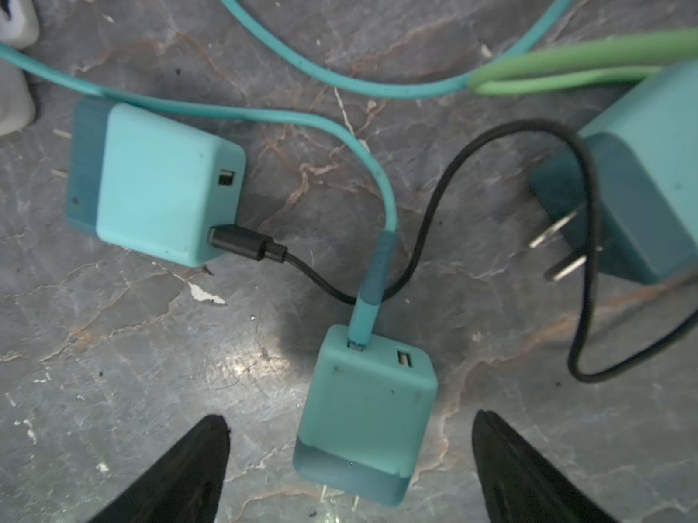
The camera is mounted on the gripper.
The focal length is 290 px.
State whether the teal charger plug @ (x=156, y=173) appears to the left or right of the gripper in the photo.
Left.
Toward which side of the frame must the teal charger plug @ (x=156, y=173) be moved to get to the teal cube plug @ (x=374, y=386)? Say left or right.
Right.
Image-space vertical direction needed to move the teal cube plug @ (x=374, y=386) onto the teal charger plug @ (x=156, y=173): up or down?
Up.
